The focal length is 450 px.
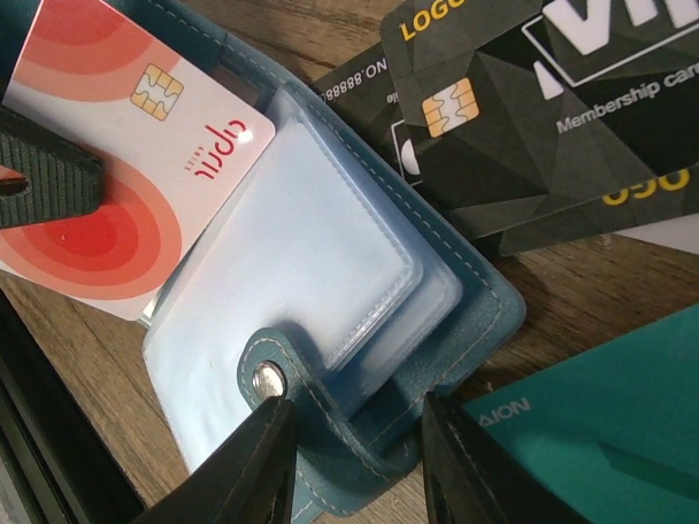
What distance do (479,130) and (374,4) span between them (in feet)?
0.136

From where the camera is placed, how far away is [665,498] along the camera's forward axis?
7.3 cm

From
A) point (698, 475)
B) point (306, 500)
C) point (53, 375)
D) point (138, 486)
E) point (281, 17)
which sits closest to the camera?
point (698, 475)

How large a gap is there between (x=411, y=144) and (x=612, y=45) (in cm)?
4.0

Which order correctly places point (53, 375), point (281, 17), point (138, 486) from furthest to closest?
point (53, 375), point (138, 486), point (281, 17)

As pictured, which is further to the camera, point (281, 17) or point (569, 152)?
point (281, 17)

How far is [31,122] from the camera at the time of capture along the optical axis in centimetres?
10.1

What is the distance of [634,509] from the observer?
75mm

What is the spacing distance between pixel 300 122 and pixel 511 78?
0.148 feet

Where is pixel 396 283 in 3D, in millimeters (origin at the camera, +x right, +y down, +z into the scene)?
(9, 4, 83)

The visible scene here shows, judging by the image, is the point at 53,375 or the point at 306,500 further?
the point at 53,375

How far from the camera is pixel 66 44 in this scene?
3.68 inches

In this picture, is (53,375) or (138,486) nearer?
(138,486)

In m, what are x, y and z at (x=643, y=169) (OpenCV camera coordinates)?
(0.048, -0.015, 0.072)

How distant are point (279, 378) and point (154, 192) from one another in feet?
0.195

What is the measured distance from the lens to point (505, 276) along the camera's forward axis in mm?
88

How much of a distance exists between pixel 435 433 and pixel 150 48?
0.098 meters

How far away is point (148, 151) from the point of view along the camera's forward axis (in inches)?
4.31

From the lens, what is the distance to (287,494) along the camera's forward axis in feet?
0.290

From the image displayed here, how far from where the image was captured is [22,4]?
102 mm

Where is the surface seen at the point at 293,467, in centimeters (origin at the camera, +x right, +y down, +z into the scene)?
(-1.1, 4.2, 9.1)

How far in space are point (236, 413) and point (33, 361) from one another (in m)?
0.218

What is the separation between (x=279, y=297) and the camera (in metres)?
0.103
